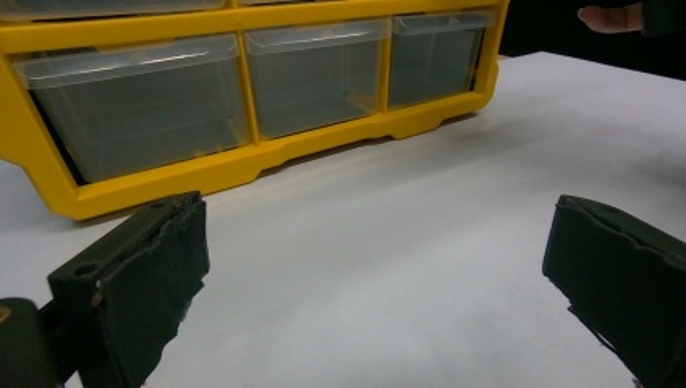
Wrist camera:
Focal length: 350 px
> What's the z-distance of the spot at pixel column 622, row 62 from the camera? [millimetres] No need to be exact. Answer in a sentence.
The spot at pixel column 622, row 62 appears at a camera distance of 563 millimeters.
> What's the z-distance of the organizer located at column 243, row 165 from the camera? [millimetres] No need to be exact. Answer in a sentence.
The organizer located at column 243, row 165 appears at a camera distance of 266 millimeters.
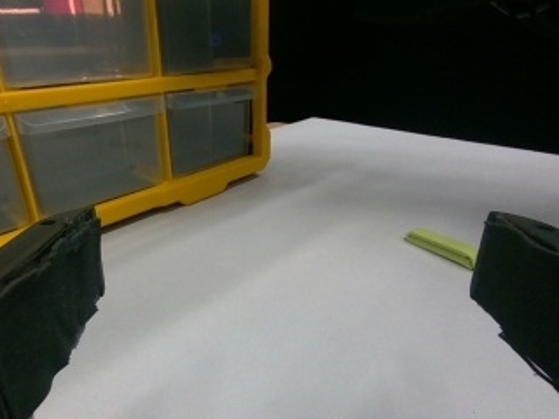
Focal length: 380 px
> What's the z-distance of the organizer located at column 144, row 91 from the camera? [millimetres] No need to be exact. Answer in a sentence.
The organizer located at column 144, row 91 appears at a camera distance of 303 millimeters.
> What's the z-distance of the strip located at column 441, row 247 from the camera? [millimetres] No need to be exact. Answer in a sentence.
The strip located at column 441, row 247 appears at a camera distance of 292 millimeters.
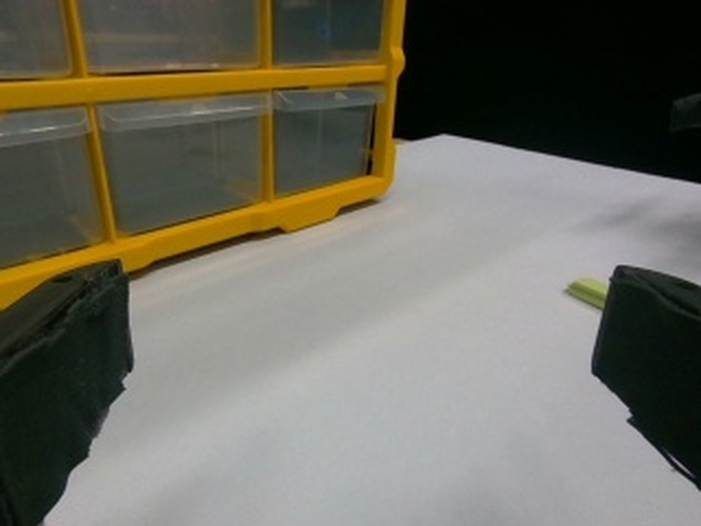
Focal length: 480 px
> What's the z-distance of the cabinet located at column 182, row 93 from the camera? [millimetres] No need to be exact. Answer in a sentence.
The cabinet located at column 182, row 93 appears at a camera distance of 279 millimeters.
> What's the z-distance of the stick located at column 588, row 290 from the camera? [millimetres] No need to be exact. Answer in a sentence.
The stick located at column 588, row 290 appears at a camera distance of 299 millimeters.
